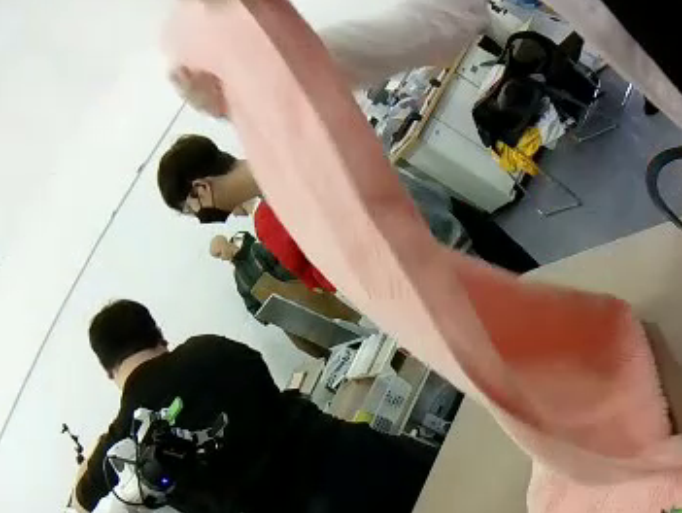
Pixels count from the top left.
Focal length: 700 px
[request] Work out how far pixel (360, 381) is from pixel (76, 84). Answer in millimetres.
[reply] 2988
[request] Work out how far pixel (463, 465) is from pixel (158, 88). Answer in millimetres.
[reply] 4096
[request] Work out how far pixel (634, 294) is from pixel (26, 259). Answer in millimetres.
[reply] 4175
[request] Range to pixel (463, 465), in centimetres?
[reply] 110.9
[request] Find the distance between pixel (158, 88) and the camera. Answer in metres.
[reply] 4.629
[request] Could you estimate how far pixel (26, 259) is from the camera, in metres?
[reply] 4.269
